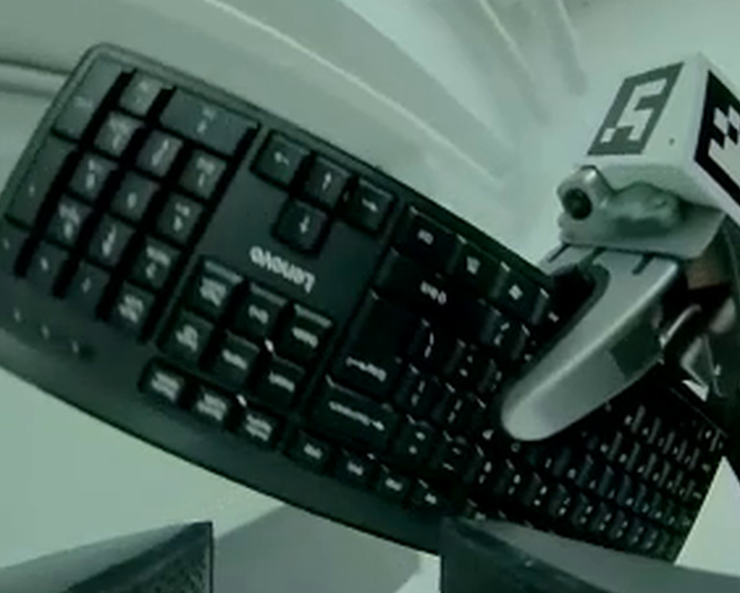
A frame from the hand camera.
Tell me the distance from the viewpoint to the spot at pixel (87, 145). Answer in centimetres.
10.4cm
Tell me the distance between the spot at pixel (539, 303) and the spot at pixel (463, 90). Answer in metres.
1.483m
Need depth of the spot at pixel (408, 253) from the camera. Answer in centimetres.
13.9cm
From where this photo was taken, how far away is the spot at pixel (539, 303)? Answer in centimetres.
15.5cm
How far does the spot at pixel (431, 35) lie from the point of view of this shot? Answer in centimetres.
113.5cm
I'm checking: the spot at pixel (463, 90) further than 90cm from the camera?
Yes
